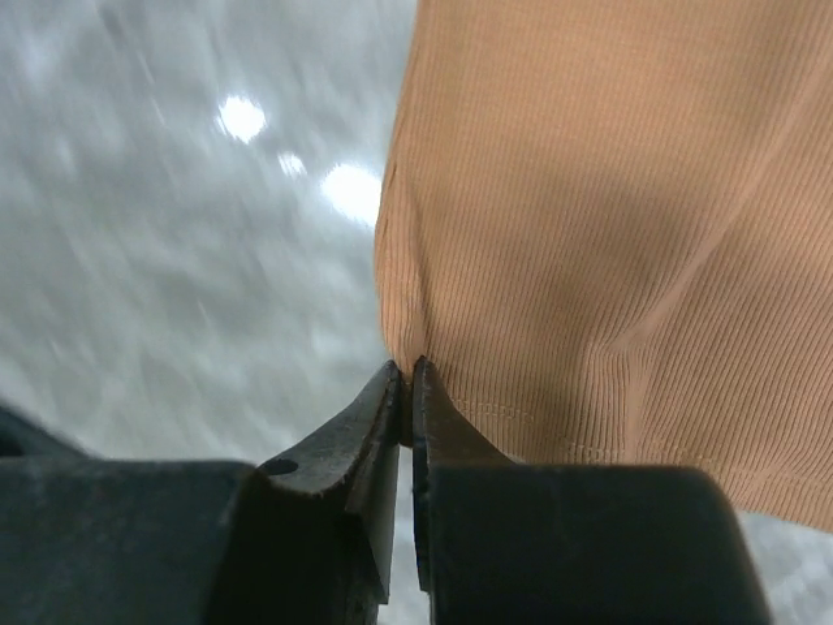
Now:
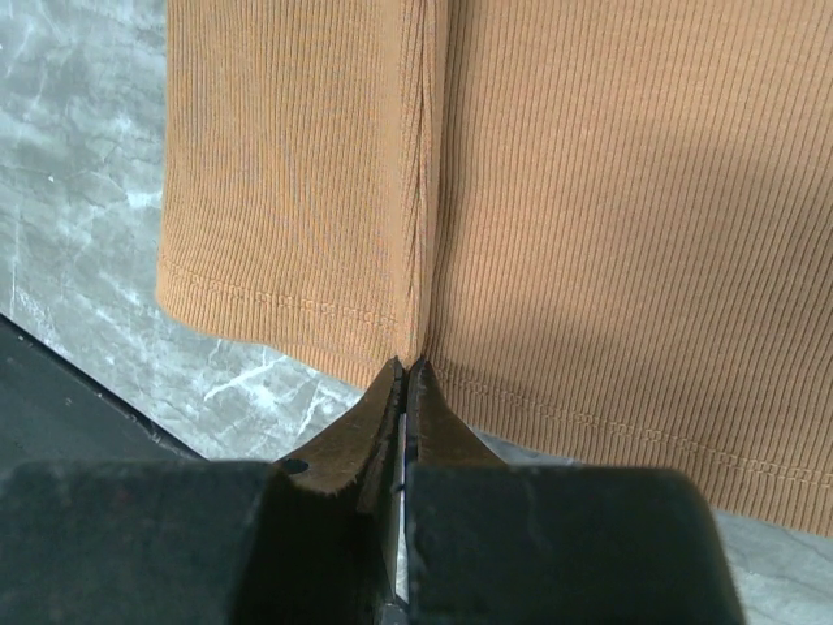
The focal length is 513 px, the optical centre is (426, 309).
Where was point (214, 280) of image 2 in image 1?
hidden
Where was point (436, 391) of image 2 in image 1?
on the gripper
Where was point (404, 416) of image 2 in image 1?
on the gripper
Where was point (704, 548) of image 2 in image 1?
on the gripper
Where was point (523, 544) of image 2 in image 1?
on the gripper
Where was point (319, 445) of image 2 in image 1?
on the gripper
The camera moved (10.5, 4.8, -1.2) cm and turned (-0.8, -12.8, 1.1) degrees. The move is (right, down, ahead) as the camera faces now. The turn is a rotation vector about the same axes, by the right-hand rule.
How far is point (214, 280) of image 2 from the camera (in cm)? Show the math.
Same point in image 1: hidden, so can't triangulate
Depth by eye ~ 16.5 cm
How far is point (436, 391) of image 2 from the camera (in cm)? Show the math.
Same point in image 1: it moves with the camera, so can't triangulate
Depth by eye ~ 11.9 cm
